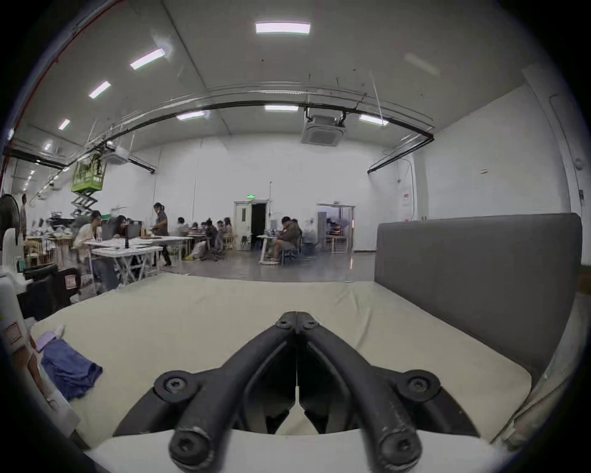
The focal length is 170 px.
What's the depth to the surface at (234,254)? Measure in m.
About 5.80m.
Check whether the distance from the camera to the surface at (223,260) is below 10m. True or false?
True.
Quick sanity check: the surface at (292,279) more than 8.1m out from the camera? True or false?
False.
Does the surface at (185,248) or the surface at (185,133) sit farther from the camera?
The surface at (185,133).
